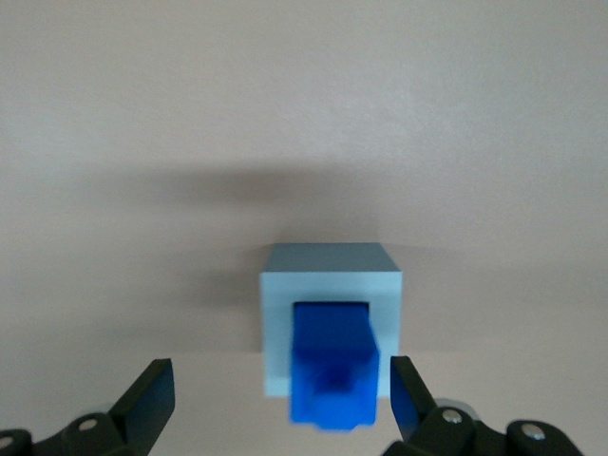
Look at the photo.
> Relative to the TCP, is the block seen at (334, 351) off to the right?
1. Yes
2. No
1
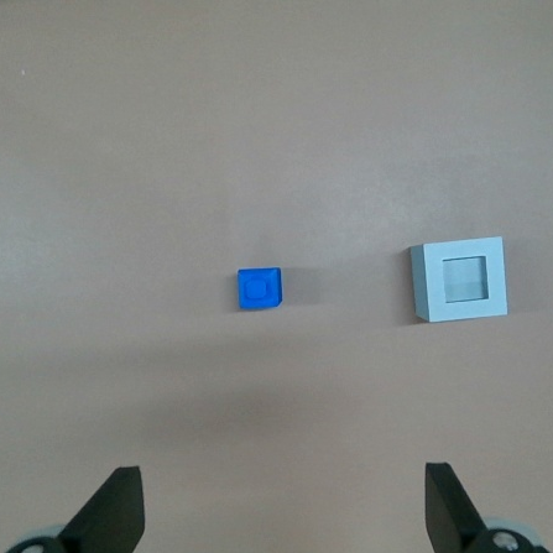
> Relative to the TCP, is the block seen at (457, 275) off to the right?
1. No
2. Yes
2
